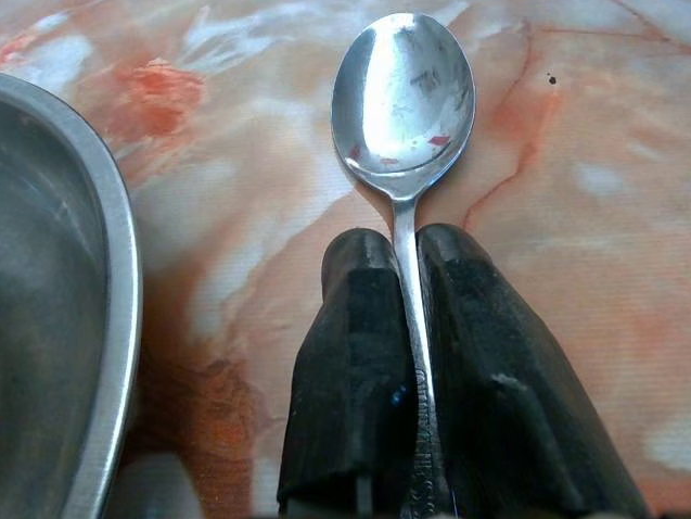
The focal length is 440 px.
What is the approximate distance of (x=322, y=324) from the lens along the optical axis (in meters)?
0.070

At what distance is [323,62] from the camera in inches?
5.52

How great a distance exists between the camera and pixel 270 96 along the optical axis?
0.140 meters

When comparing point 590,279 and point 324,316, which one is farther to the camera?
point 590,279

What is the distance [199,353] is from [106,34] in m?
0.152

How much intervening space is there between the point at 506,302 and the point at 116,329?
0.198 ft

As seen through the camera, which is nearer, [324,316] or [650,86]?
[324,316]

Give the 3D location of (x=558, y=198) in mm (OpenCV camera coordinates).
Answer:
(53, -15, 108)

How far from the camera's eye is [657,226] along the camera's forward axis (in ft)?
0.333

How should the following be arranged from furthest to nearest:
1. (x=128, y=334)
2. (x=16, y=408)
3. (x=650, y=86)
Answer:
(x=650, y=86) → (x=16, y=408) → (x=128, y=334)

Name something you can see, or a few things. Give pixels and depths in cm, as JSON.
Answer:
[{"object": "steel spoon", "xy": [402, 90], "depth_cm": 13.7}]

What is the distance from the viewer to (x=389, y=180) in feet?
0.409

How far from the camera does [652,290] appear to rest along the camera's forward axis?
9.4 cm

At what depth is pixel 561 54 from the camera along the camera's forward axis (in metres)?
0.134

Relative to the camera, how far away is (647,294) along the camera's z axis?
0.305 feet

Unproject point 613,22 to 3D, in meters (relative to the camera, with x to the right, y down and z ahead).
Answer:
(0.086, -0.076, 0.138)

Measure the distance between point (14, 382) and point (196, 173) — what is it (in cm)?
6.9

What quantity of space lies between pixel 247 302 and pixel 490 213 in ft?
0.224
